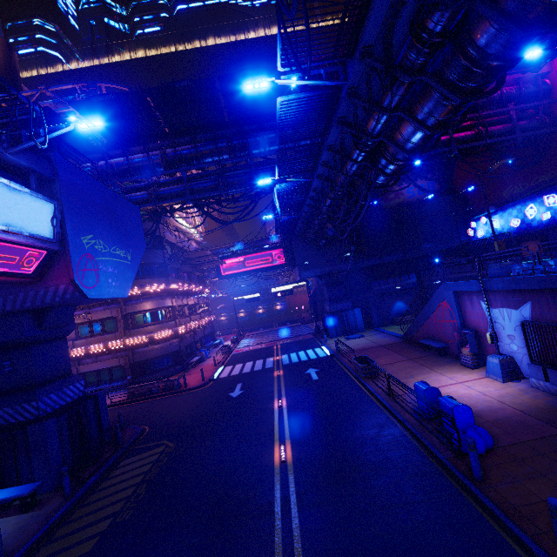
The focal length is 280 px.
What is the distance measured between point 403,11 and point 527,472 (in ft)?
40.4

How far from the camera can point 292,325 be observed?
51469 millimetres

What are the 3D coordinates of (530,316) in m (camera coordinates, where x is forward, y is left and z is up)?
(11.94, -10.80, -1.62)

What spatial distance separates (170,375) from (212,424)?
1479 centimetres

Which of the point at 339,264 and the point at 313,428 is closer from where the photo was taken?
the point at 313,428

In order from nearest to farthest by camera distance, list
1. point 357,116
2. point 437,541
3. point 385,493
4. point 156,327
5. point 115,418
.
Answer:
1. point 437,541
2. point 385,493
3. point 357,116
4. point 115,418
5. point 156,327

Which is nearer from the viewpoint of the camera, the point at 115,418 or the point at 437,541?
the point at 437,541

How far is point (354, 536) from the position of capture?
6.77 meters

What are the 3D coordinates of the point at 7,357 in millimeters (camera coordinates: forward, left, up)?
(12250, 11925, -3464)

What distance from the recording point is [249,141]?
20719mm

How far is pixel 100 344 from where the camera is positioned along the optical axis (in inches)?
1027

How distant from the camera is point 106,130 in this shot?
18766 mm

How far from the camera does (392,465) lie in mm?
9008

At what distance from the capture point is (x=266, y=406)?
16.0 metres

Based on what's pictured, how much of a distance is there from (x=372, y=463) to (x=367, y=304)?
24.8m

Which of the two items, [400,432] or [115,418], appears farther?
[115,418]

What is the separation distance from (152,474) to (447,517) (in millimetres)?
10430

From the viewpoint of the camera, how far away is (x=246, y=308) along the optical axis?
244 ft

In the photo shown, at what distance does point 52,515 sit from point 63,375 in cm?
609

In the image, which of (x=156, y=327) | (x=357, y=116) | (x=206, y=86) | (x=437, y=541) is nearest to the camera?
(x=437, y=541)

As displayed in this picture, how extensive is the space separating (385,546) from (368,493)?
168 cm

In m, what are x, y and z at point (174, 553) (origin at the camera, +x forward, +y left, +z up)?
(7.32, 2.73, -7.22)

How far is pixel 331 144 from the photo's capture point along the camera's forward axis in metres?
12.5
